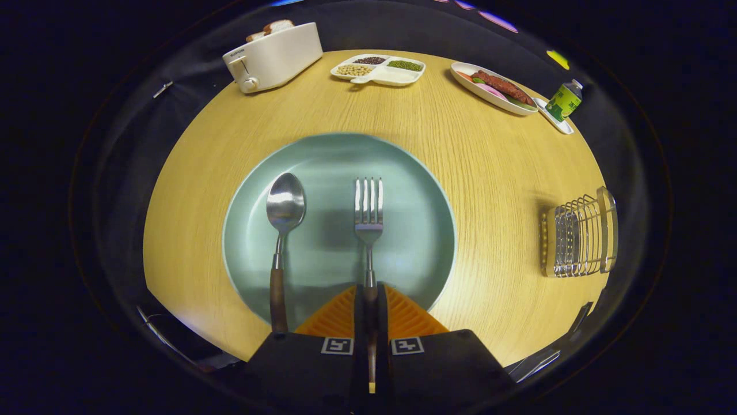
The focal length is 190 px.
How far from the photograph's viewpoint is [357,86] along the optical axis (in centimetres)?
24.5

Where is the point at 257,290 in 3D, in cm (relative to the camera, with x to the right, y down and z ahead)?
(-10.5, 7.9, 13.5)

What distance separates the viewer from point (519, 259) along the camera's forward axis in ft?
0.52

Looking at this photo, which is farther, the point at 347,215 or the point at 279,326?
the point at 347,215

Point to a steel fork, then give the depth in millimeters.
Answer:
[368, 210], 166 millimeters

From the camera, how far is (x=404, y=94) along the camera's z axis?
0.767 ft

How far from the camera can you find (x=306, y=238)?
0.533ft

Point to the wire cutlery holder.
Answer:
(578, 236)

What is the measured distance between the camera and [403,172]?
6.81 inches

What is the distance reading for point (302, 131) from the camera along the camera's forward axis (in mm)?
211

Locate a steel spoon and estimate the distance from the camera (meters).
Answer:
(285, 210), 0.163 meters

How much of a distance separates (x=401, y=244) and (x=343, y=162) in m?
0.11

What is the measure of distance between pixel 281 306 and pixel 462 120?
0.32 m

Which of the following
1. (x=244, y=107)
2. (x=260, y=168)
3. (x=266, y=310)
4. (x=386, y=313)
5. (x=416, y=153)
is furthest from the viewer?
(x=244, y=107)

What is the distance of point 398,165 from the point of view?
0.17 meters

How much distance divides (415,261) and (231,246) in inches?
6.68

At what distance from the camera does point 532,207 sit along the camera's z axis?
0.573 feet

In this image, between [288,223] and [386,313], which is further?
[288,223]

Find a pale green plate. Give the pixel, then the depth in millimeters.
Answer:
(403,173), 173 millimeters

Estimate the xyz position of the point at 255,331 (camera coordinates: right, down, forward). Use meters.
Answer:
(-0.128, 0.145, 0.134)

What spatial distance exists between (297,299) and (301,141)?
17.2 centimetres

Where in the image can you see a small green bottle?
(565, 99)

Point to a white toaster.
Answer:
[273, 57]
